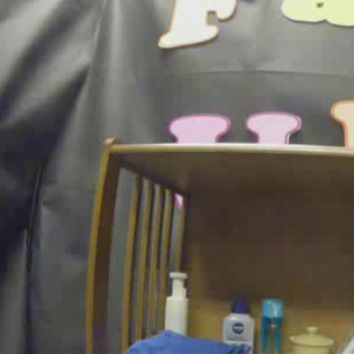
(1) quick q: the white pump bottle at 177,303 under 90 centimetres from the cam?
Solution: Yes.
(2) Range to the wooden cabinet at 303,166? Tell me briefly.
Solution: 51.6 centimetres from the camera.
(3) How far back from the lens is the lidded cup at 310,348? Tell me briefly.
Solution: The depth is 56.5 centimetres.
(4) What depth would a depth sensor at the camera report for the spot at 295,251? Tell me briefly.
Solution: Roughly 73.0 centimetres from the viewpoint.
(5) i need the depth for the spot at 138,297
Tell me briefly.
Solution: It's roughly 61.4 centimetres from the lens.
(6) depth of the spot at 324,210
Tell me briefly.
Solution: Depth: 73.4 centimetres.
